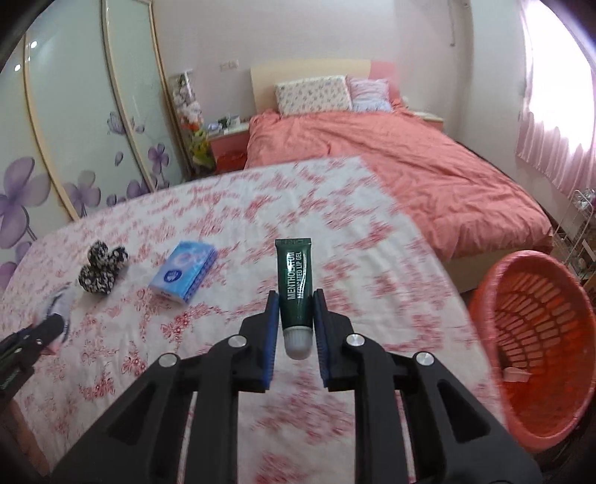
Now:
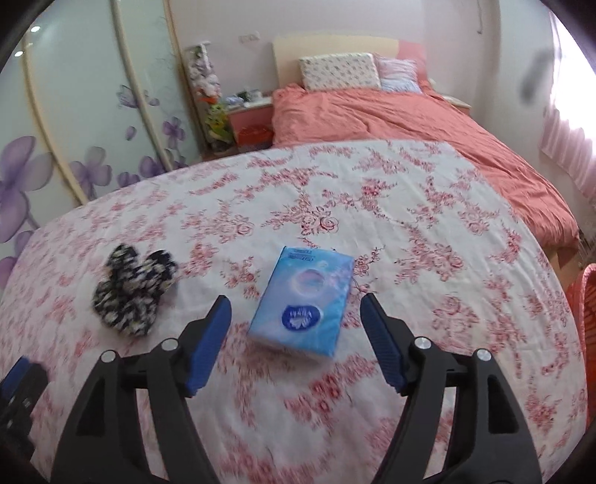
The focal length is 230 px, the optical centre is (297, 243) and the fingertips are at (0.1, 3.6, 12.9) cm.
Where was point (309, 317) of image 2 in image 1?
[175, 275]
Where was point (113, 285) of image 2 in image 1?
[91, 264]
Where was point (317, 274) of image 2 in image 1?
[188, 255]
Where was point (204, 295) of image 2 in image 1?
[140, 272]
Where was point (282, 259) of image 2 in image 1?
[176, 248]
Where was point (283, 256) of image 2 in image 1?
[178, 247]
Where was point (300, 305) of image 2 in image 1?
[174, 269]
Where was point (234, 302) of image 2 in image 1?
[153, 274]
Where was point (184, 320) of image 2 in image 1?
[127, 286]
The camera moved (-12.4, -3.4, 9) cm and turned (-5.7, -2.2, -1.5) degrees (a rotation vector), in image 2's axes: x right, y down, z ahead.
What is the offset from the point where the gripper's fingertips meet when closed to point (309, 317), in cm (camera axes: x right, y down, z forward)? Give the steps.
Match in image 1: (175, 275)
Lens distortion: too large to triangulate
Estimated depth ≈ 13.0 cm
Right of the camera ≈ 0.7 cm
Down from the camera ≈ 4.4 cm
From the fingertips = (right, down, depth) - fingertips = (0.7, 4.4, 13.0) - (0.1, 3.6, 12.9) = (0.6, 0.8, 0.1) cm
Between the fingers? yes
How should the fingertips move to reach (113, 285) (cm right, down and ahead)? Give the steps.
Match in image 1: (91, 264)
Lens distortion: large, but it mostly cancels out here
With the camera's turn undone = (91, 264) rotated by (5.7, 2.2, 1.5) degrees = (107, 236)
Shift in y = 236 - 285 = -49 px
Pixels from centre = 236 - 243 = -7 px
Depth = (focal length * move down - pixels from centre * move ahead) / shift = (230 * (-3.4) - (-7) * 9) / (-49) = (-782 - (-63)) / (-49) = -719 / (-49) = 14.7 cm
Right of the camera ≈ -15.7 cm
Down from the camera ≈ 3.6 cm
From the fingertips = (right, down, depth) - fingertips = (-15.7, 3.6, 14.7) - (0.1, 3.6, 12.9) = (-15.8, 0.0, 1.8) cm
Between the fingers? no
